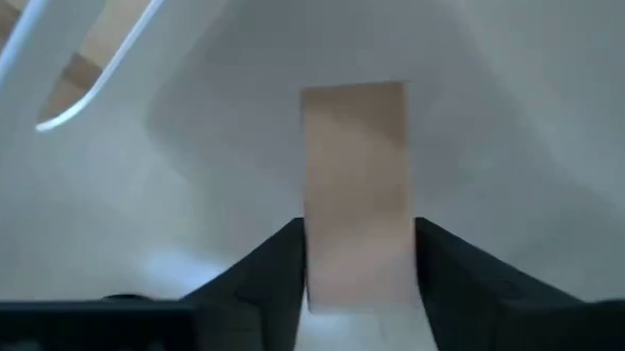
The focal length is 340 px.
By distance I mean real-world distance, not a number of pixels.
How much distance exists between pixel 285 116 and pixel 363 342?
135 mm

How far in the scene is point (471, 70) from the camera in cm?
13.1

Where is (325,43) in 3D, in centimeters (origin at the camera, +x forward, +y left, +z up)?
(12.7, -0.5, 4.9)

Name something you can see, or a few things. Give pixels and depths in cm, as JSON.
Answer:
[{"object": "plain light-wood bar", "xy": [353, 162], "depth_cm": 8.8}]

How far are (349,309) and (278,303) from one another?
0.03 meters

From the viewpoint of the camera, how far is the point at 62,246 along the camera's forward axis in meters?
0.18

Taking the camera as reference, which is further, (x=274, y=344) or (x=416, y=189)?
(x=416, y=189)

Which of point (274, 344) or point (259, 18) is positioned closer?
point (274, 344)

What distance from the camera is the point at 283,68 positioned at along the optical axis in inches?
5.22

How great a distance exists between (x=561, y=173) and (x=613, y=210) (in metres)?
0.04

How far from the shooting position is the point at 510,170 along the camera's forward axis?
0.15m

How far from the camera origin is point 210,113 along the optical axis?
142 millimetres

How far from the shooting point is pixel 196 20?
12.4cm

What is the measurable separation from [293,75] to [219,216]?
78mm

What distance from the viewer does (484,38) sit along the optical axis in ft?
0.41

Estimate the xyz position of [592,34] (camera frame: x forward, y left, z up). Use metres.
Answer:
(0.124, -0.107, 0.054)

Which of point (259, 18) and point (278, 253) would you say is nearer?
point (278, 253)

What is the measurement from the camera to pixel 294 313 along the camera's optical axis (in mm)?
85
